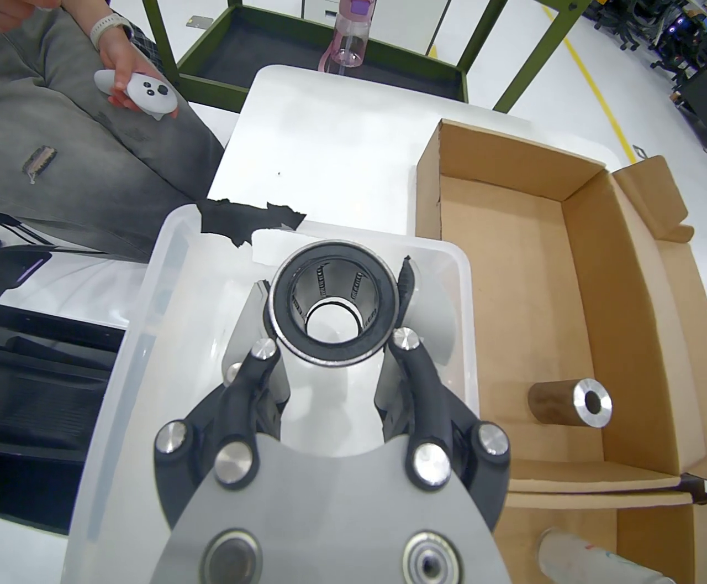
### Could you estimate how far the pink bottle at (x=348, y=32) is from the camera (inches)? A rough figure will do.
21 inches

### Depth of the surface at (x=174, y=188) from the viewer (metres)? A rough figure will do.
0.50 metres

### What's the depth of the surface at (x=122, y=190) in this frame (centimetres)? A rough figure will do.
42 centimetres

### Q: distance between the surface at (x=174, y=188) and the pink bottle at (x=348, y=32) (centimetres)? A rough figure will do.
48 centimetres

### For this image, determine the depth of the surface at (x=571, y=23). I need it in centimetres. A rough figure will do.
32 centimetres

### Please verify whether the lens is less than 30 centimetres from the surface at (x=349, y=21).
no

